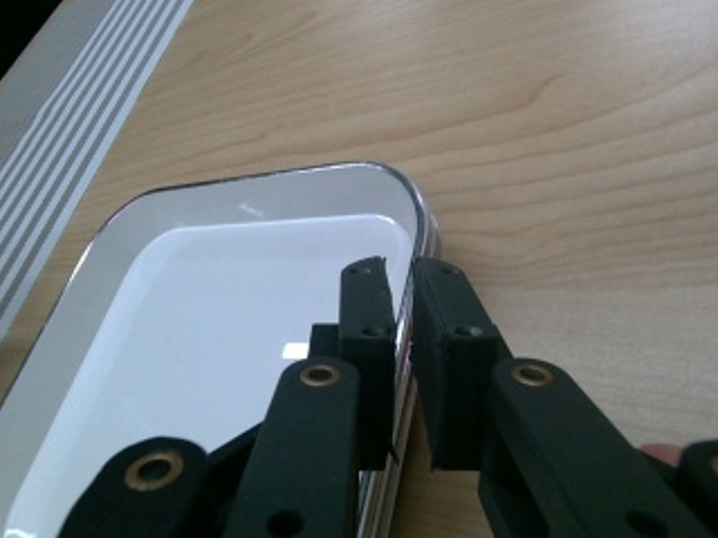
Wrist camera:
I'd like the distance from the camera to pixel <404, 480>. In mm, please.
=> 120 mm
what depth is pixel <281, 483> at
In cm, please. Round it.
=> 5 cm
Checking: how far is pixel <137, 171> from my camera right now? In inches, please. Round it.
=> 11 in
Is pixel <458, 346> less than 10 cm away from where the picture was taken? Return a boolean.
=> true
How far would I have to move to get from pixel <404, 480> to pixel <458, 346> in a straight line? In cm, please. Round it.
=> 6 cm
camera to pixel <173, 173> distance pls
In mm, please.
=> 266 mm
